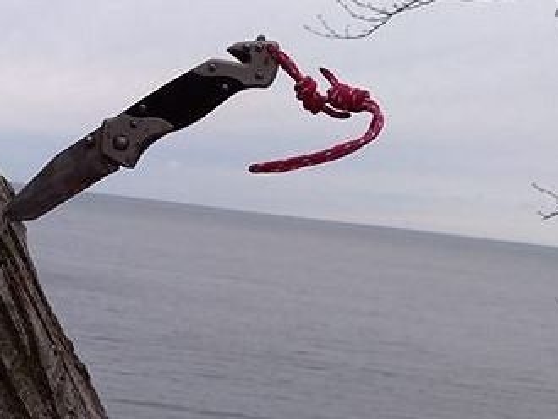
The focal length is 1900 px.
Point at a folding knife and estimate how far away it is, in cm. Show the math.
Location: (144, 127)
Edge pixels: (5, 212), (276, 46)
Apparent span = sqrt((276 - 5)**2 + (212 - 46)**2) = 318 px
Real span ~ 17.7 cm
Depth = focal length * real span / apparent span = 1900 * 17.7 / 318 = 105.8 cm
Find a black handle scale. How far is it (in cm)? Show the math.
Location: (186, 98)
Edge pixels: (127, 115), (242, 83)
Apparent span = sqrt((242 - 127)**2 + (115 - 83)**2) = 119 px
Real span ~ 6.7 cm
Depth = focal length * real span / apparent span = 1900 * 6.7 / 119 = 107.0 cm
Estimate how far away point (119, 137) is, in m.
1.056
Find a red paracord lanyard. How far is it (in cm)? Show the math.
Location: (328, 105)
Edge pixels: (306, 166), (337, 78)
Apparent span = sqrt((337 - 306)**2 + (166 - 78)**2) = 93 px
Real span ~ 5.6 cm
Depth = focal length * real span / apparent span = 1900 * 5.6 / 93 = 114.4 cm
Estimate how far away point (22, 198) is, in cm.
100.2
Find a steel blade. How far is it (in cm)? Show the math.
Location: (61, 179)
Edge pixels: (9, 217), (102, 152)
Apparent span = sqrt((102 - 9)**2 + (217 - 152)**2) = 113 px
Real span ~ 6.2 cm
Depth = focal length * real span / apparent span = 1900 * 6.2 / 113 = 104.2 cm
